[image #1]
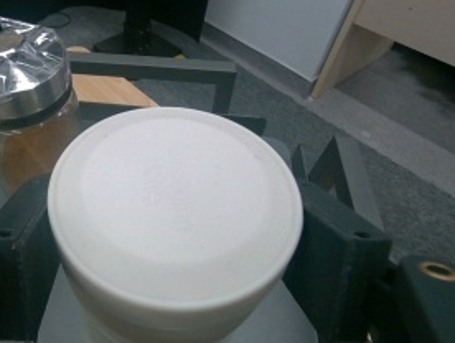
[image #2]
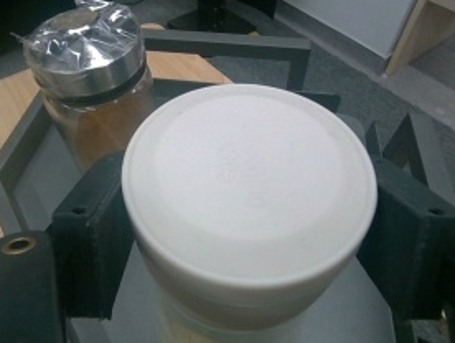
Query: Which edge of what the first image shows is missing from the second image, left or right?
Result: Right
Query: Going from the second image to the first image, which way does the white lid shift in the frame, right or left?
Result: Left
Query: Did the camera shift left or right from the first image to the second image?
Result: Left
